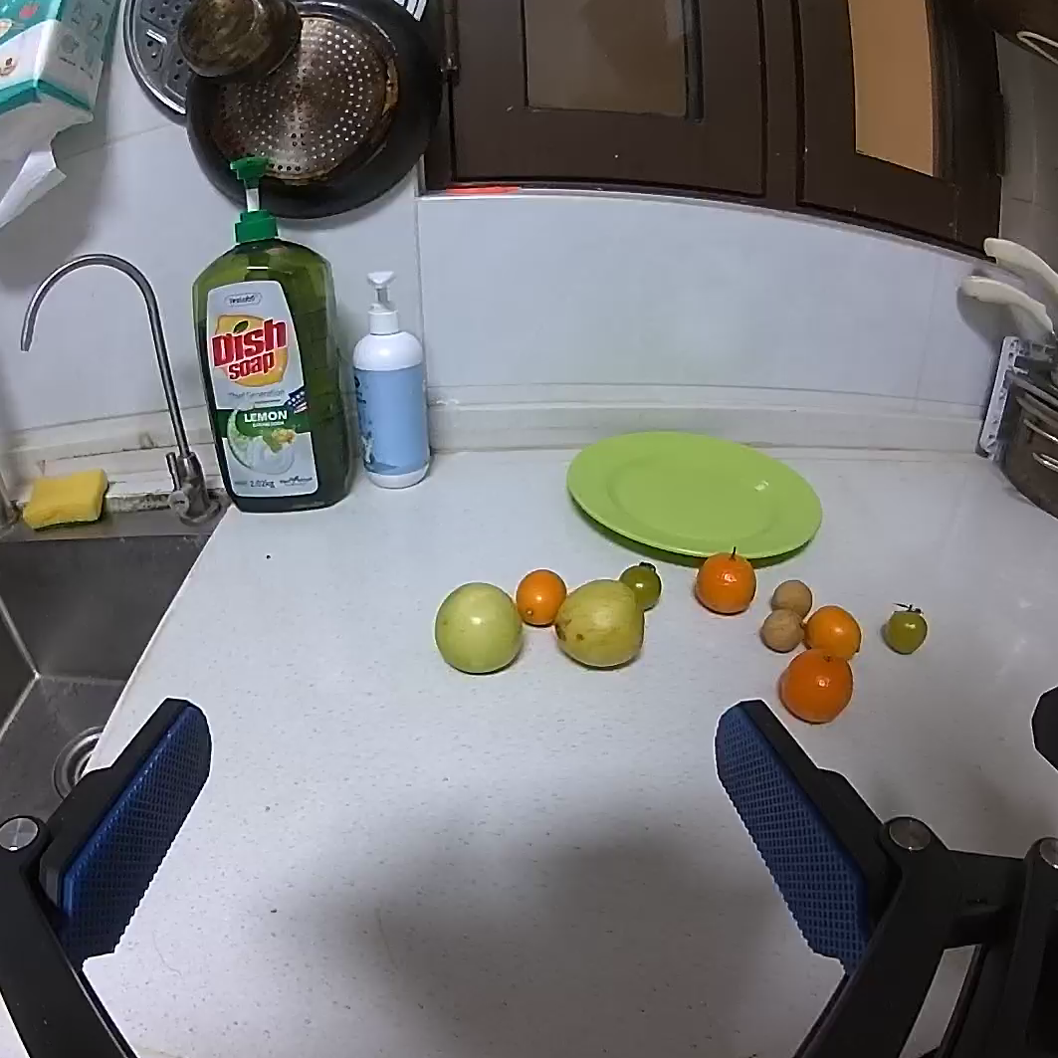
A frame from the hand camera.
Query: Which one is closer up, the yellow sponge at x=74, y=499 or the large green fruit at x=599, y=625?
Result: large green fruit
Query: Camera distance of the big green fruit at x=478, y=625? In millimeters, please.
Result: 326
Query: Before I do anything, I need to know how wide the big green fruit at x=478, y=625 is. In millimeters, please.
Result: 48
